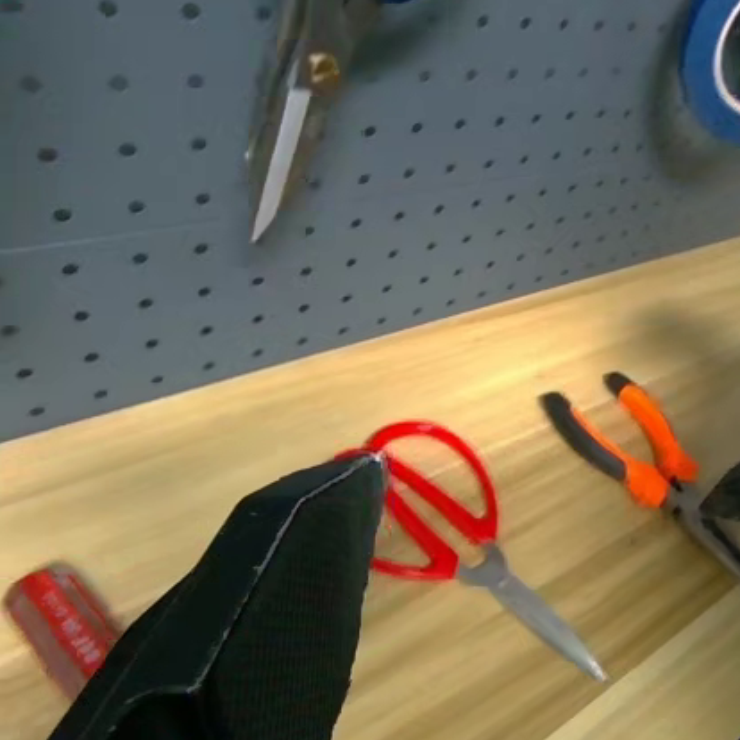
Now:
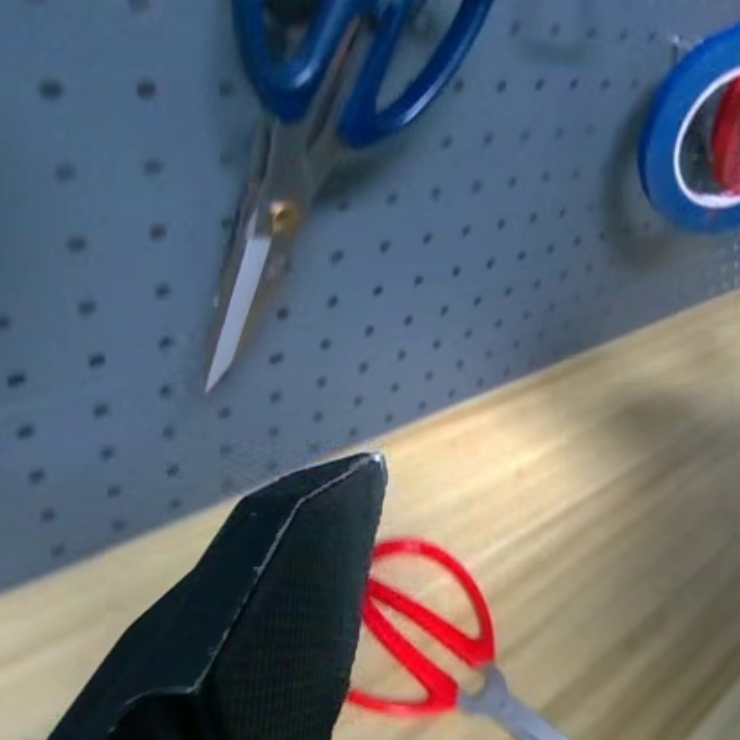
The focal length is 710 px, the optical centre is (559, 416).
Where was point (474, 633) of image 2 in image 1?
[480, 514]
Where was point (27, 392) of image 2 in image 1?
[72, 230]
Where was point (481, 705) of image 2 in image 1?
[479, 578]
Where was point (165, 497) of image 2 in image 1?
[199, 358]
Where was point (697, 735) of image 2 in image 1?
[688, 632]
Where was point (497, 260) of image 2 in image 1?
[532, 157]
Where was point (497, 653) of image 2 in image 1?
[500, 534]
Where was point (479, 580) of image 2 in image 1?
[491, 467]
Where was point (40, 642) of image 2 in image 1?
[80, 475]
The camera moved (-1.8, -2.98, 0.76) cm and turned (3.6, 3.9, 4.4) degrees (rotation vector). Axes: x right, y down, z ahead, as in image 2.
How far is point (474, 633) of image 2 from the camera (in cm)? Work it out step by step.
Match in image 1: (480, 514)
Lens distortion: small
Corrected for the turn = (480, 514) rotated by (-3.6, -3.9, -4.4) degrees = (439, 569)
Parallax in y = 569 - 633 = -64 px
Pixels from centre = 569 - 416 = 153 px
Depth = (focal length * move down - pixels from centre * move ahead) / parallax = (710 * (-2.98) - 153 * 0.76) / (-64) = (-2115.8 - 116.28) / (-64) = -2232.08 / (-64) = 34.9 cm
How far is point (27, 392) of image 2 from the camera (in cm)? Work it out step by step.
Match in image 1: (72, 230)
Lens distortion: small
Corrected for the turn = (72, 230) rotated by (-3.6, -3.9, -4.4) degrees = (-7, 310)
Parallax in y = 310 - 392 = -82 px
Pixels from centre = 310 - 416 = -106 px
Depth = (focal length * move down - pixels from centre * move ahead) / parallax = (710 * (-2.98) - (-106) * 0.76) / (-82) = (-2115.8 - (-80.56)) / (-82) = -2035.24 / (-82) = 24.8 cm
